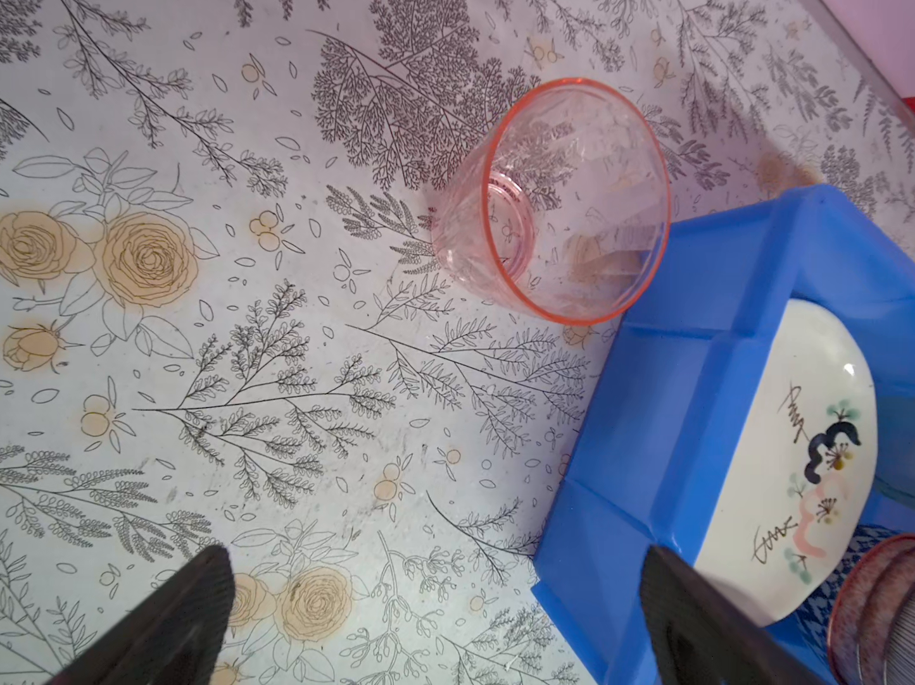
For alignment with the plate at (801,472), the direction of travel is right.
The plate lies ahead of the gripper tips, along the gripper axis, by 15.8 cm.
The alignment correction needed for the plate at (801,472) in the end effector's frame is 25.6 cm to the right and 13.1 cm down.
